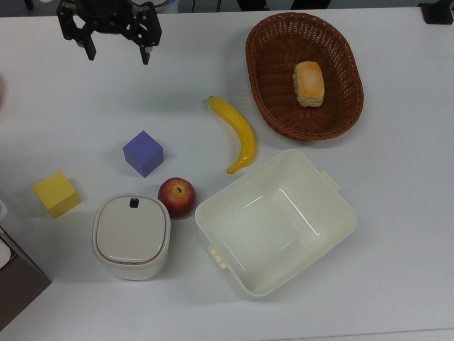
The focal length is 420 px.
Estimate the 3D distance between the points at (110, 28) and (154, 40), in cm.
6.7
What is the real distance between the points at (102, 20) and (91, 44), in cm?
7.9
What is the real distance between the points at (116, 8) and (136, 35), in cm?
6.3
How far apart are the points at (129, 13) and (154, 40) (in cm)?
5.4
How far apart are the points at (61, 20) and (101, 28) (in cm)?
5.9
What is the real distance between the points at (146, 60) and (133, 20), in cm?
6.7
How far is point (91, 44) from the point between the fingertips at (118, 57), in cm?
4.8
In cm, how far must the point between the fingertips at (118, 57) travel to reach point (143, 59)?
4.9
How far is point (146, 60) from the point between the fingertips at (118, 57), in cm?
5.0
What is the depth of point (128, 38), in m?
0.621
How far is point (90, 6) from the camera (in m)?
0.555
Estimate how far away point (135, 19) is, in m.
0.629
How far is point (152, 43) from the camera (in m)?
0.627
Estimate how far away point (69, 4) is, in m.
0.609
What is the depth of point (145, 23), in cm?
59.7
